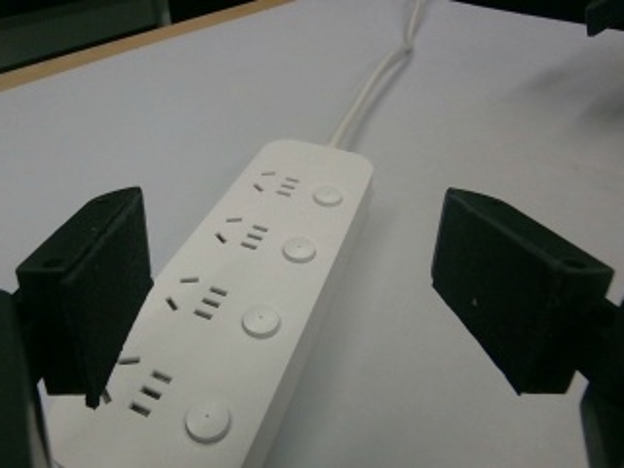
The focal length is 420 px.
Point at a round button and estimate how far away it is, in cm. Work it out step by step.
Position in the image: (207, 414)
Endpoints: (186, 422), (229, 422)
Apparent size = 229 - 186 = 43 px
Physical size ~ 1.4 cm
Distance = focal length * physical size / apparent size = 420 * 1.4 / 43 = 13.7 cm
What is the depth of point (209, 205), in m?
0.263
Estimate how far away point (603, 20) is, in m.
0.314
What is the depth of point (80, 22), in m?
1.366
